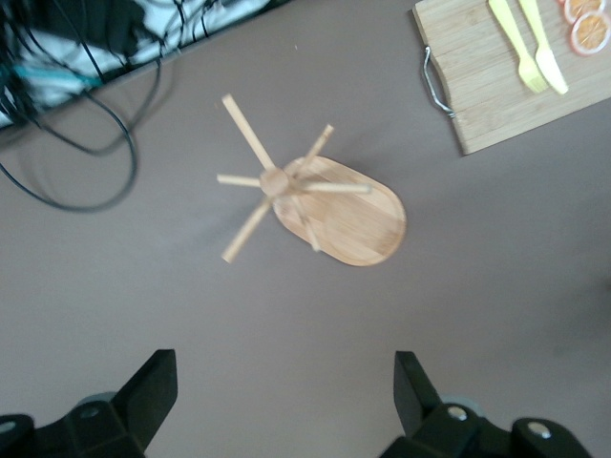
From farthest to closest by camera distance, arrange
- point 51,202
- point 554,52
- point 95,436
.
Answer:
point 51,202 → point 554,52 → point 95,436

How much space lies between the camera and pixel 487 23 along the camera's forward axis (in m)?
0.547

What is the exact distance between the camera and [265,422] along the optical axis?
636 mm

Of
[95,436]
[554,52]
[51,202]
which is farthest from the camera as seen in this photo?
[51,202]

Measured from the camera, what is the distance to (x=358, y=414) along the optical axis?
2.066ft

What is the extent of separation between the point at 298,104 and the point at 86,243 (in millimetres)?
421

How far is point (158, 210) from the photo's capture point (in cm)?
60.8

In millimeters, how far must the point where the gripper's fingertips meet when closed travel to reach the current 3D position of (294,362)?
486

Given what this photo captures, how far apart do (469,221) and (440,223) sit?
0.046 meters

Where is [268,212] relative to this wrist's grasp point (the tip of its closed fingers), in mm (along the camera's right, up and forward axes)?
(-54, 96, 438)

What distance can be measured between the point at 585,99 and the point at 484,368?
451mm

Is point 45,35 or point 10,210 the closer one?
point 45,35

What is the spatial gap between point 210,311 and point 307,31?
0.477 meters

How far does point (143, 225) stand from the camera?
2.005 feet

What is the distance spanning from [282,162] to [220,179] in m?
0.167

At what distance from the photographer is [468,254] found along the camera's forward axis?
59.8cm

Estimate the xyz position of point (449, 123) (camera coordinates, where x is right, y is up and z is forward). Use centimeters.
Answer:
(22.1, 17.3, 58.0)

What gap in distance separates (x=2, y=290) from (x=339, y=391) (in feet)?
1.973

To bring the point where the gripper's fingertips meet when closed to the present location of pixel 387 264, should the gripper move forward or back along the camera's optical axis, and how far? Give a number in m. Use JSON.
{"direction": "forward", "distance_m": 0.440}

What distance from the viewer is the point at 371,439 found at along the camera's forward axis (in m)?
0.633

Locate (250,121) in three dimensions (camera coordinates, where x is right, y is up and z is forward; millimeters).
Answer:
(-92, 178, 590)

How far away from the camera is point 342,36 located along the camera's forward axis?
573mm

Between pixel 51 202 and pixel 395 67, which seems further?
pixel 51 202

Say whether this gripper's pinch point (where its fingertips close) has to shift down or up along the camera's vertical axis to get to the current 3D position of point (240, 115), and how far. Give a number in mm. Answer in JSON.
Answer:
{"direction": "up", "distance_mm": 165}

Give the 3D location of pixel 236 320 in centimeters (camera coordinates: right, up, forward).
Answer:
(-12.1, -14.6, 62.1)

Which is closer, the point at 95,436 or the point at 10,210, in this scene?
the point at 95,436

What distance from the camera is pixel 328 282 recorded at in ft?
2.001
